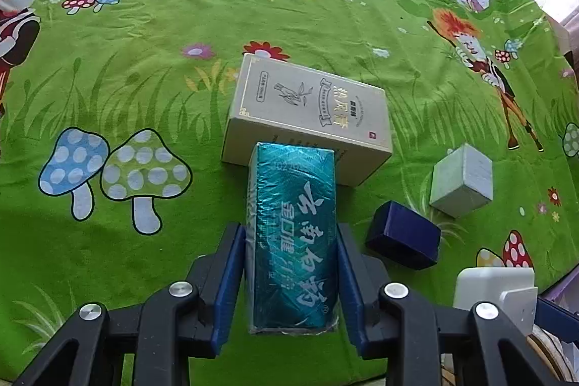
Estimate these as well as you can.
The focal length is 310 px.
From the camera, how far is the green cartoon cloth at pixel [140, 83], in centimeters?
I'd estimate 20.8 centimeters.
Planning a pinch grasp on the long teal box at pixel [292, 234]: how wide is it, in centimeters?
I'd estimate 3.1 centimeters.
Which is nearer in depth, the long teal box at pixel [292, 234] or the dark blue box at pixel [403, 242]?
The long teal box, I think.
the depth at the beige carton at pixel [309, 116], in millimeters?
Roughly 170 millimeters from the viewpoint.
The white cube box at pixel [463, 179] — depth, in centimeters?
Its depth is about 19.5 centimeters.
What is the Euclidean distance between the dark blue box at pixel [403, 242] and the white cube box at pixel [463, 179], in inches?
Roughly 2.6 inches in a straight line.
